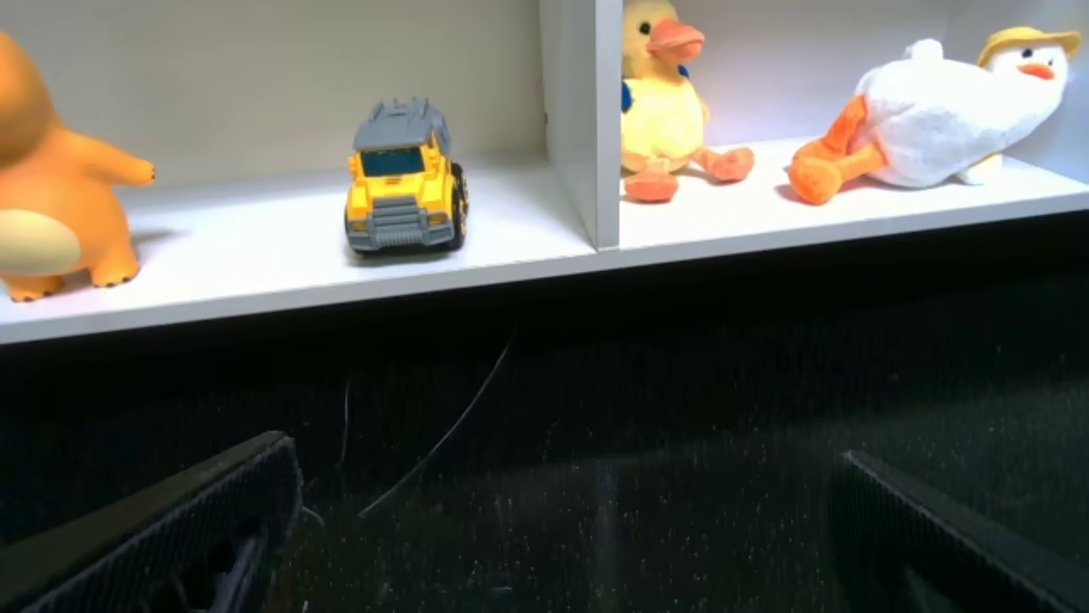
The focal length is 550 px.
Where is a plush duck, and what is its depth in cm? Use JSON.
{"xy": [940, 111], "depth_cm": 31.0}
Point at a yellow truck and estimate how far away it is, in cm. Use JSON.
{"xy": [405, 210], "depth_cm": 29.1}
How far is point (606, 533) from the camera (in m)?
0.26
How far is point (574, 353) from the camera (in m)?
0.38
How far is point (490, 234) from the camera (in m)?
0.33
